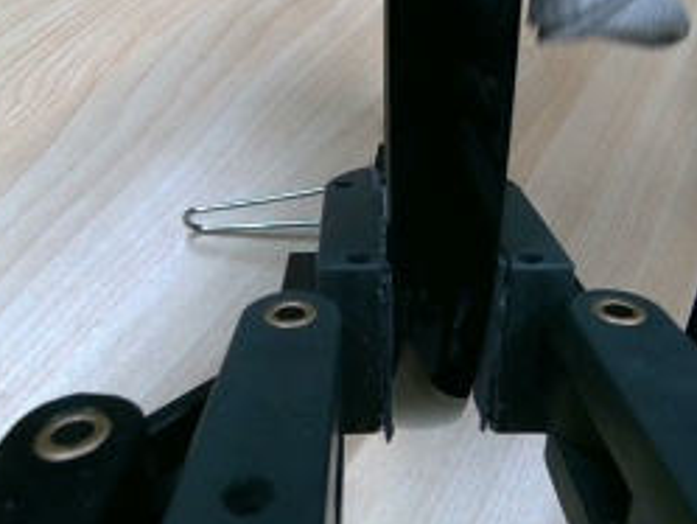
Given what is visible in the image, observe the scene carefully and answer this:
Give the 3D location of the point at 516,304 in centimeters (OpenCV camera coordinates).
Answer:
(2.4, 0.6, 8.5)

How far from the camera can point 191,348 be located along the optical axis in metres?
0.202

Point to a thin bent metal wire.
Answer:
(253, 211)

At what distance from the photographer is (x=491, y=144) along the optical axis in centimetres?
8.0

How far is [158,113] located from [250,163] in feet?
0.150

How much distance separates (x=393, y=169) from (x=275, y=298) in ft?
0.078

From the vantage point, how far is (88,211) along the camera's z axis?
0.735 ft

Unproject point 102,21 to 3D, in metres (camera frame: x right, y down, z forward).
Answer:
(-0.113, -0.111, 0.277)

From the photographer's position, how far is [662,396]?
6.2 centimetres

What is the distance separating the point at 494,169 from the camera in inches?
3.19

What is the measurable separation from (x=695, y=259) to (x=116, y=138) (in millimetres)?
244

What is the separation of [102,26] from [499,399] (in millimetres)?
262

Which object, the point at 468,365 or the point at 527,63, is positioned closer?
the point at 468,365

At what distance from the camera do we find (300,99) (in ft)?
0.879

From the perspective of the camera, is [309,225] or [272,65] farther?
[272,65]

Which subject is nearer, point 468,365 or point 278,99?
point 468,365

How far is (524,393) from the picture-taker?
3.53 inches

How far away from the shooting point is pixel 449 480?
0.190m
